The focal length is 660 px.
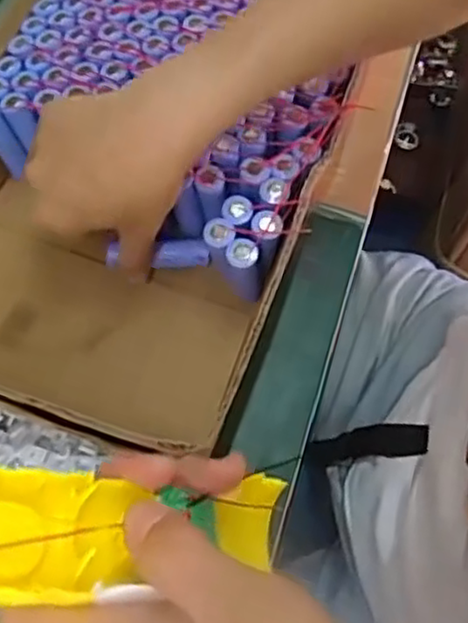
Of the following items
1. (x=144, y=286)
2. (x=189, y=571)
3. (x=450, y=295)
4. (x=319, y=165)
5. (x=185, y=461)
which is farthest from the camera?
(x=450, y=295)

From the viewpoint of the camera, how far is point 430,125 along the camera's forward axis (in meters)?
1.317

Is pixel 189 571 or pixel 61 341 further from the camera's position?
pixel 61 341

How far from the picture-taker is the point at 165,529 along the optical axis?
23.6 centimetres

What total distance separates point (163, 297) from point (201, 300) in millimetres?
25

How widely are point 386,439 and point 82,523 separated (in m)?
0.292

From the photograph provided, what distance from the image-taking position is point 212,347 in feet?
1.392

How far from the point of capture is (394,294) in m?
0.603

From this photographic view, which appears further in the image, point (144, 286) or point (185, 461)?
point (144, 286)

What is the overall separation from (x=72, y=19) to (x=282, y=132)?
16.6 centimetres

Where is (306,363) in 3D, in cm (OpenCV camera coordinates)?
(4.5, 3.1, 43.1)

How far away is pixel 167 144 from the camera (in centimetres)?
33.6

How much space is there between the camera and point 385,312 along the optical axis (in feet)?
1.964

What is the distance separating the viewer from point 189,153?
0.341 meters

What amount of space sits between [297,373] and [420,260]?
0.272m

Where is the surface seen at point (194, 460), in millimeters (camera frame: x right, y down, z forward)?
(-16, 58, 277)

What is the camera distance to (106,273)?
0.435 meters

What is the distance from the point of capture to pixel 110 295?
432 mm

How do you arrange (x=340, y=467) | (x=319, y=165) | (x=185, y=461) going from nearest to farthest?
(x=185, y=461), (x=319, y=165), (x=340, y=467)

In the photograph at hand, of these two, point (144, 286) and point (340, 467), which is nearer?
point (144, 286)

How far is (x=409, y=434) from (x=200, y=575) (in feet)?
0.897

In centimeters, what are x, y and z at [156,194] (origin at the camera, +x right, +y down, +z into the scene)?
(-4.2, -6.4, 35.0)

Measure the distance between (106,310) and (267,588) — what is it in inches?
9.26
